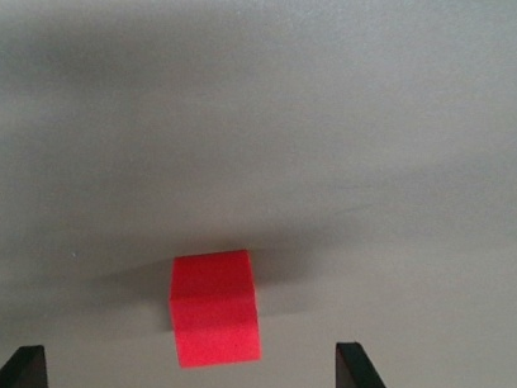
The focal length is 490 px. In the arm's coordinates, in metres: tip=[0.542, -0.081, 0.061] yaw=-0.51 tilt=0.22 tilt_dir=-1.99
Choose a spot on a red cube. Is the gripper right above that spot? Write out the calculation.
Red cube: pixel (214, 312)
Spot straight below the gripper: (194, 290)
Error right in the image ~ 0.008 m
Error up in the image ~ -0.007 m
Image right, in the arm's axes = (cos(yaw), sin(yaw)) = (cos(-0.51), sin(-0.51)) = (0.873, -0.488)
Image up, in the arm's axes = (-sin(yaw), cos(yaw)) = (0.488, 0.873)
Move = error right * image right + error up * image up = 0.008 * (0.873, -0.488) + (-0.007) * (0.488, 0.873) = (0.004, -0.010) m
Target = tip + move = (0.542, -0.081) + (0.004, -0.010) = (0.546, -0.091) m
Distance to move = sqrt(0.004**2 + (-0.010)**2) = 0.011 m
Lined up (within 0.02 m)? 0.011 < 0.02, so yes
